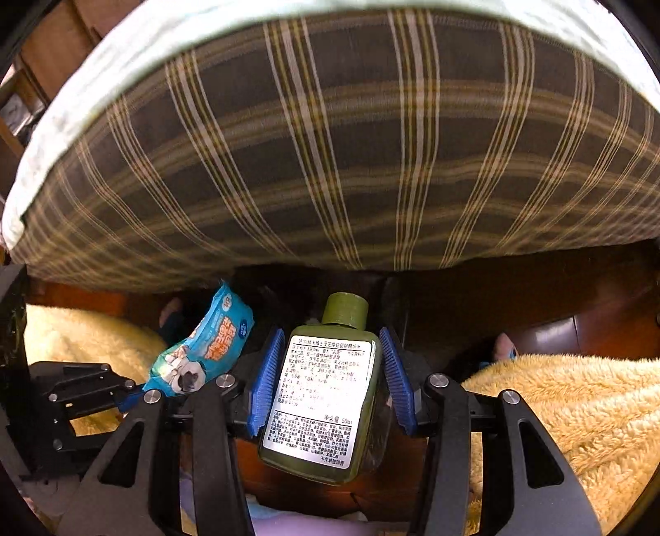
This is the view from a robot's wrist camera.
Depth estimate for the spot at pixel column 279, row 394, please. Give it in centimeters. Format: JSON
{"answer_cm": 8.9}
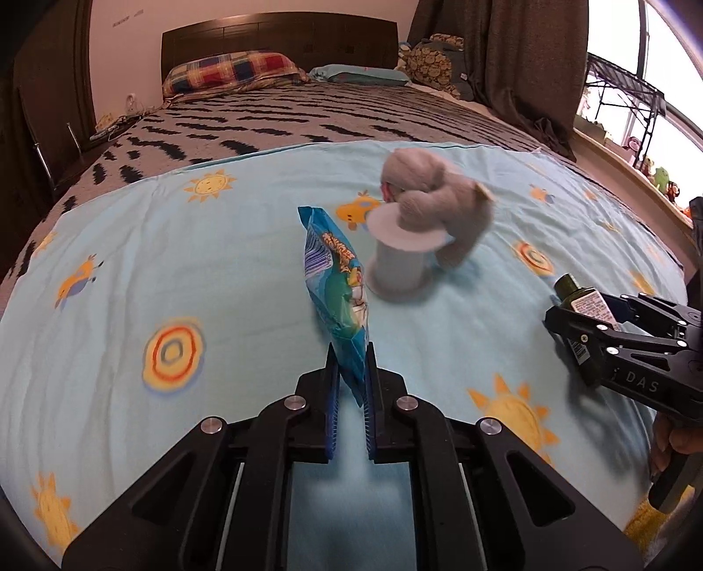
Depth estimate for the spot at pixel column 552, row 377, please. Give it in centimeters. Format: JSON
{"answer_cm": 12.7}
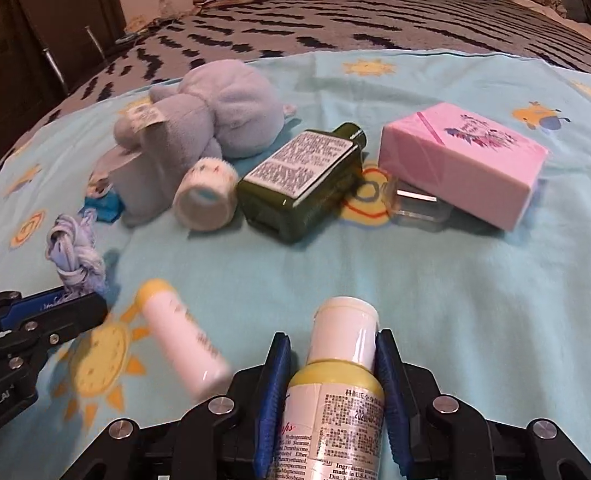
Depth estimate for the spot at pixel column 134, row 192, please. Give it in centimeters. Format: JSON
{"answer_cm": 19.6}
